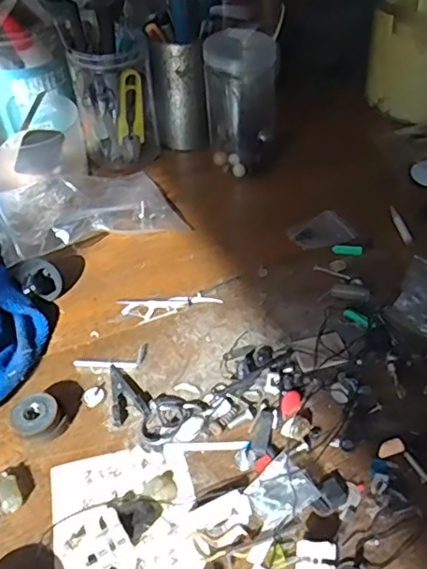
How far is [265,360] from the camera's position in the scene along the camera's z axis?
0.399 m

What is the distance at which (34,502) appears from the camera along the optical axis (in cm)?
34.7

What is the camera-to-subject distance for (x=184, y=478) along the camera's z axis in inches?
13.68

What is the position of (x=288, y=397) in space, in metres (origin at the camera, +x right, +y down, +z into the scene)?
(0.049, 0.073, 0.373)

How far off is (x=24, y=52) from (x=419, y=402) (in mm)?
474

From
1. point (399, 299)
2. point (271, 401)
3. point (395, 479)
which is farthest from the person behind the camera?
point (399, 299)

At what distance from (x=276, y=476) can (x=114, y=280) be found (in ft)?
0.717

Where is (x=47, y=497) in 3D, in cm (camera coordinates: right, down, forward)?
(-9.5, 12.3, 34.8)

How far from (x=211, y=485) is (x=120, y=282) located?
19.3cm

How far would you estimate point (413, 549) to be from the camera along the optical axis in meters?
0.302

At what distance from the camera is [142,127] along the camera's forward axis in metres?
0.564

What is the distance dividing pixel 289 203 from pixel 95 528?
32.6 centimetres

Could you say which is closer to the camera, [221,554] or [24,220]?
[221,554]

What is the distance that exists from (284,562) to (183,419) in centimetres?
10.7

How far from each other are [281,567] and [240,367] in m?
0.125

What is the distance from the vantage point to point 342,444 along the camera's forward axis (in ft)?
1.153

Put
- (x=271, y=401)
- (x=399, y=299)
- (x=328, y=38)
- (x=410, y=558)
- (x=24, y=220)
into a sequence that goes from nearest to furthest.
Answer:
(x=410, y=558) < (x=271, y=401) < (x=399, y=299) < (x=24, y=220) < (x=328, y=38)

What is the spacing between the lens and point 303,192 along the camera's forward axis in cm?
54.1

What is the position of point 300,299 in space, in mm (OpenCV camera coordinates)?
(68, 11, 444)

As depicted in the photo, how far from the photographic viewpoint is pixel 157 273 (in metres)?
0.480

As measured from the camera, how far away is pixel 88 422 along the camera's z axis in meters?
0.382

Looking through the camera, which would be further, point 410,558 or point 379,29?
point 379,29

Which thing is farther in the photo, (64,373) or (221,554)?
(64,373)
